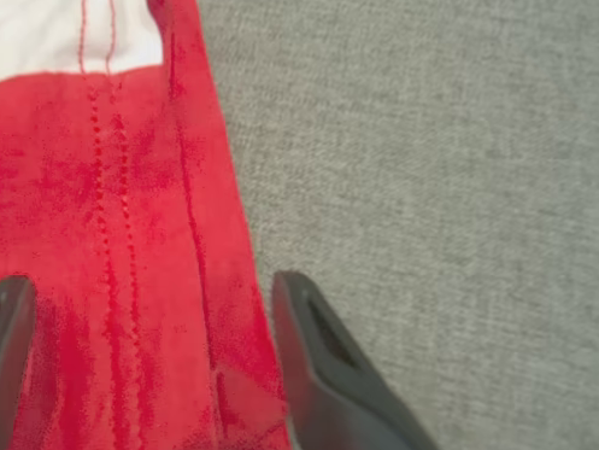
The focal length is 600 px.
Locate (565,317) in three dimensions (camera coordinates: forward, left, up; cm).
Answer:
(12.2, -4.6, -1.7)

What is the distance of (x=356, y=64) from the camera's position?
142mm

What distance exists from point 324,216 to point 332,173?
0.01m

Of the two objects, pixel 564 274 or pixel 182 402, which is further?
pixel 564 274

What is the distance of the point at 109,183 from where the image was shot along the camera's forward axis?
11.5 cm

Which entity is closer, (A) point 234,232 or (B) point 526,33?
(A) point 234,232

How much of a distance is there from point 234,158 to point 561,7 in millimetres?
85

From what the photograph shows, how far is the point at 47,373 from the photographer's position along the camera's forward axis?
0.324ft

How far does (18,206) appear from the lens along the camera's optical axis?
0.11 metres

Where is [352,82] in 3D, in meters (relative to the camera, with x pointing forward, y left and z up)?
(0.139, -0.011, 0.031)

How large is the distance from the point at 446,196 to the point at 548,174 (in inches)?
0.83

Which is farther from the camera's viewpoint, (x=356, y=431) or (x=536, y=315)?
(x=536, y=315)

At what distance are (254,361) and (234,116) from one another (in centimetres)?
5.3

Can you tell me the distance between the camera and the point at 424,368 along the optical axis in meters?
0.11

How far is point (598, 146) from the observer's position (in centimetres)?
14.0

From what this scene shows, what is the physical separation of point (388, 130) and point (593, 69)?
0.156 ft

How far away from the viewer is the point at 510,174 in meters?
0.13

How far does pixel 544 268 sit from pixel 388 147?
0.04 metres

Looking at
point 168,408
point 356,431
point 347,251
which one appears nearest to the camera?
point 356,431

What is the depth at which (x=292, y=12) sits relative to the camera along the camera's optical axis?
146 mm

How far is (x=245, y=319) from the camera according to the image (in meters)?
0.11

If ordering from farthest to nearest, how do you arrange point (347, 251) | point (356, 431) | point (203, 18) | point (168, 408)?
point (203, 18)
point (347, 251)
point (168, 408)
point (356, 431)

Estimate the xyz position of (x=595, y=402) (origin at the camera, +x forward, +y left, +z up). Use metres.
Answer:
(0.116, -0.049, -0.030)
